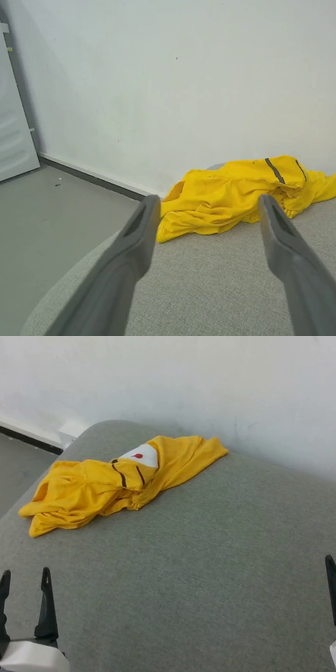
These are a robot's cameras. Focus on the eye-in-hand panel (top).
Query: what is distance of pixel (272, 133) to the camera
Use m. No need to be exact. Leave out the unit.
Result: 0.64
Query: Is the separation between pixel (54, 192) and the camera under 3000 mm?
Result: Yes
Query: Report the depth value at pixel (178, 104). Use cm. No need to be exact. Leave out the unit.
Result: 81
